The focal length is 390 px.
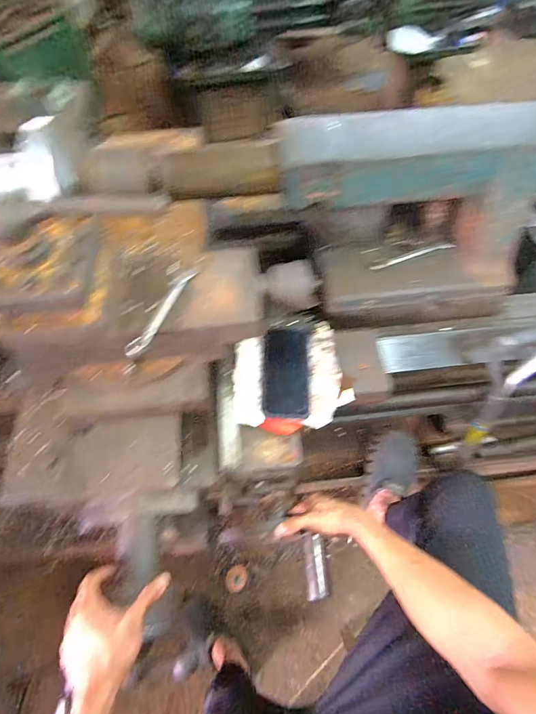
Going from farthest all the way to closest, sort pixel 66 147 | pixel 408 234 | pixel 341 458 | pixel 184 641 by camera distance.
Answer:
pixel 184 641
pixel 341 458
pixel 408 234
pixel 66 147

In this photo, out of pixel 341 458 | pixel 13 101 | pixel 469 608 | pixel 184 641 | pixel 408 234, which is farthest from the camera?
pixel 13 101

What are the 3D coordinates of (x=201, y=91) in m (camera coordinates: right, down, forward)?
(-0.377, -1.527, 2.341)

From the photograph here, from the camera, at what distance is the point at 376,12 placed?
1980mm

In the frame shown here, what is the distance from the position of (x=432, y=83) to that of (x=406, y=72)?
0.18m

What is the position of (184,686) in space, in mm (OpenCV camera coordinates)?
(-245, 978, 1113)

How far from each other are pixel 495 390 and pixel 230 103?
2392mm

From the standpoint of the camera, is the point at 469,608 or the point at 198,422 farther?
the point at 198,422

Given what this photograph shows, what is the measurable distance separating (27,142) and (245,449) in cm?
50.9

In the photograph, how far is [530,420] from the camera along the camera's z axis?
3.722ft

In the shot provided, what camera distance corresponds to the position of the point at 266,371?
64.2cm

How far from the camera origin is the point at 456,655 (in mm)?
379

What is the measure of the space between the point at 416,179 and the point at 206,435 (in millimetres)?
505

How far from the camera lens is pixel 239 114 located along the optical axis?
2.44 metres

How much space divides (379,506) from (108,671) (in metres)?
0.67

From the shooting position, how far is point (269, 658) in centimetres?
113.9

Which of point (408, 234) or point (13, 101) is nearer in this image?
point (408, 234)

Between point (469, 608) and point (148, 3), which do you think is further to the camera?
point (148, 3)

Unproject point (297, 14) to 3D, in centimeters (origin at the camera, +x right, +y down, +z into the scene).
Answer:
(15.6, -175.0, 207.4)

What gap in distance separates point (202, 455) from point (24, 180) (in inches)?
17.39

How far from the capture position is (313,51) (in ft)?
7.21

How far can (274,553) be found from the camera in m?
1.25

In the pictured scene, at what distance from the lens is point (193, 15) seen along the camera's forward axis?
2.05m
